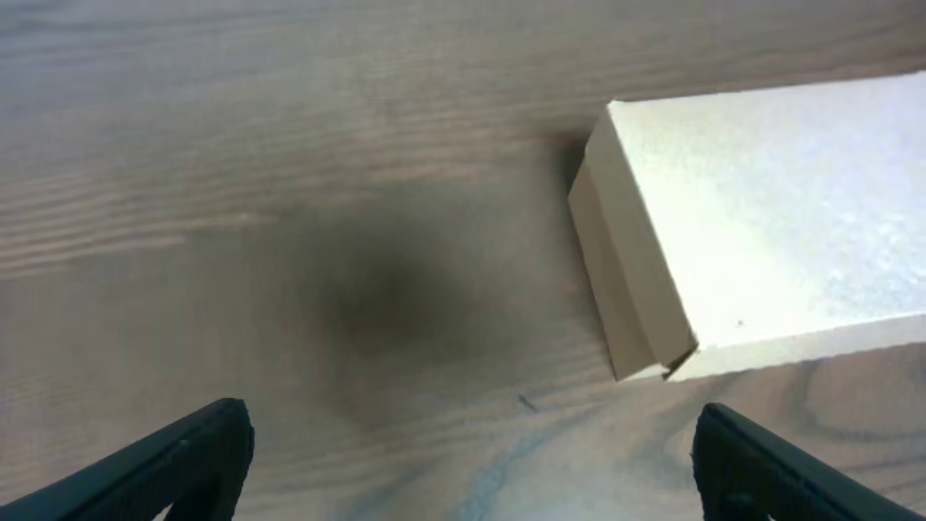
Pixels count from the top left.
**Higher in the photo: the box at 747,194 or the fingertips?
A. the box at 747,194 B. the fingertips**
A. the box at 747,194

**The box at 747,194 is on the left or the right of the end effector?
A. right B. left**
A. right

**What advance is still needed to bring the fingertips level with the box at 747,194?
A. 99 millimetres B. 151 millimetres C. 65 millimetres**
B. 151 millimetres

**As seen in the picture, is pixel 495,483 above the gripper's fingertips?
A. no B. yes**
A. no

